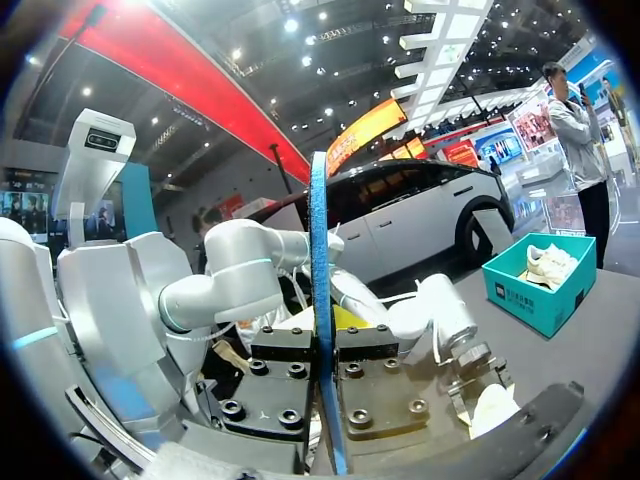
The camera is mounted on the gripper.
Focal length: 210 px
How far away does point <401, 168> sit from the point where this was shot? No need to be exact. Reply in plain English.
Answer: Measured from the camera, point <401, 168> is 2.52 m away.
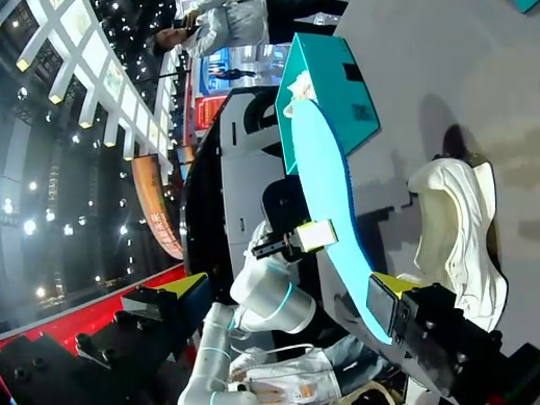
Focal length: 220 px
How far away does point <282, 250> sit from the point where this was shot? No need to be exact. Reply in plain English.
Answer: Measured from the camera, point <282, 250> is 0.28 m away.
